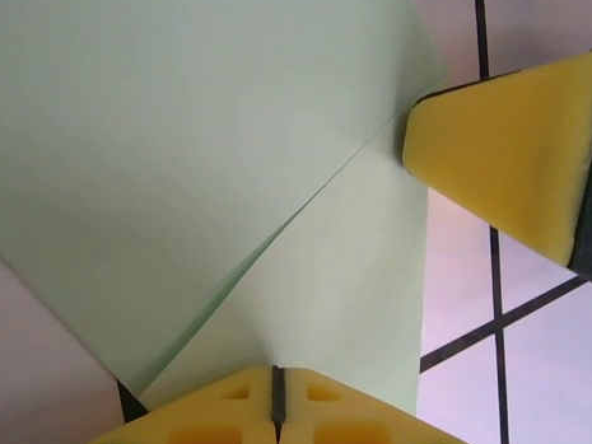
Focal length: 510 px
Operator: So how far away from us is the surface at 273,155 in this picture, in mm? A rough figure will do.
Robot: 94 millimeters
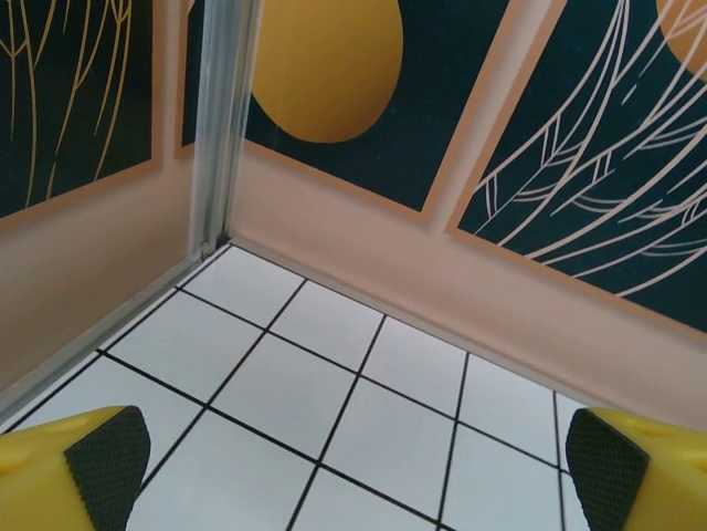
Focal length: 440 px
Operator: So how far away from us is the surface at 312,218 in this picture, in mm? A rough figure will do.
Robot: 512 millimeters
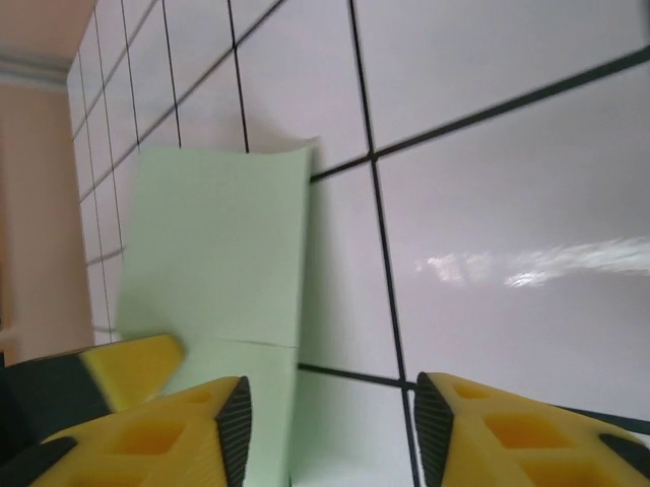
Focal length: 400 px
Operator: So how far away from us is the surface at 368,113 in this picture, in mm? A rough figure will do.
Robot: 176 millimeters
